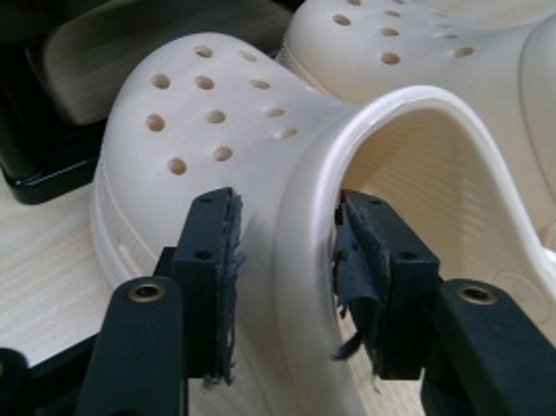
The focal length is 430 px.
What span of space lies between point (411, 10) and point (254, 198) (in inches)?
6.04

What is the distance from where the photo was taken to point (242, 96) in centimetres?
15.6

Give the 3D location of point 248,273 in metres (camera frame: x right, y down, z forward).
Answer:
(-0.007, 0.014, 0.094)

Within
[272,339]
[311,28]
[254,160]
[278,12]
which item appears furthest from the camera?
[278,12]

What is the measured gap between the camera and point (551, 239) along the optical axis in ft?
0.465

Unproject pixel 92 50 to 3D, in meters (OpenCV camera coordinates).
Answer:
(-0.129, -0.109, 0.291)

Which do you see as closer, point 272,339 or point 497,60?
point 272,339

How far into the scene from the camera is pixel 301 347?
8.3 centimetres

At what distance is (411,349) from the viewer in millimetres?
77

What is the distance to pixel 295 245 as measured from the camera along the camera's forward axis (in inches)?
3.29

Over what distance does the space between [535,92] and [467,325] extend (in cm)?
9.9

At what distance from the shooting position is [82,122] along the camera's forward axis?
0.803 feet

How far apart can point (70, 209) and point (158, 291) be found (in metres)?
0.160

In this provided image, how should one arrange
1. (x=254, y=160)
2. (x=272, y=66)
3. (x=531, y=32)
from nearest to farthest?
(x=254, y=160) → (x=531, y=32) → (x=272, y=66)

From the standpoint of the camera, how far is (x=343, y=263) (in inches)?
3.25

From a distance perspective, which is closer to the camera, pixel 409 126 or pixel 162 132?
pixel 409 126

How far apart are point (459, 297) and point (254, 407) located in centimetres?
5.4

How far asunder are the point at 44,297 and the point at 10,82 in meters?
0.093

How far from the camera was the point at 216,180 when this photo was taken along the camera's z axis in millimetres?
123

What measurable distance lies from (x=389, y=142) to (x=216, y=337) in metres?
0.081

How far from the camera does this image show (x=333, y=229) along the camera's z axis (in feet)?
0.289

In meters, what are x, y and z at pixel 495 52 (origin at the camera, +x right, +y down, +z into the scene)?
(0.072, -0.051, 0.147)
